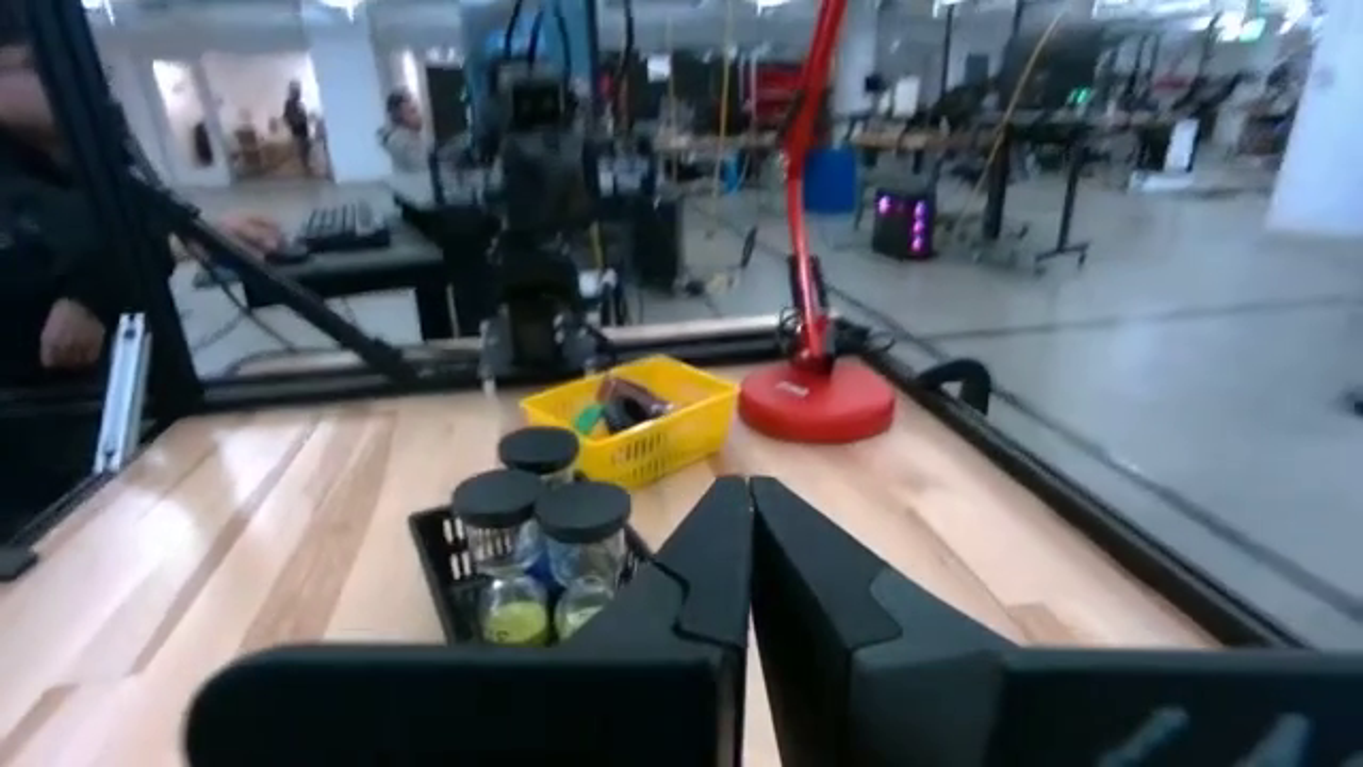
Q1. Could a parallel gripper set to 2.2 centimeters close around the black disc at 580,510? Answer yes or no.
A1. No.

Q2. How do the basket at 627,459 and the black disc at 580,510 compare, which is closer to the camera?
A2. black disc

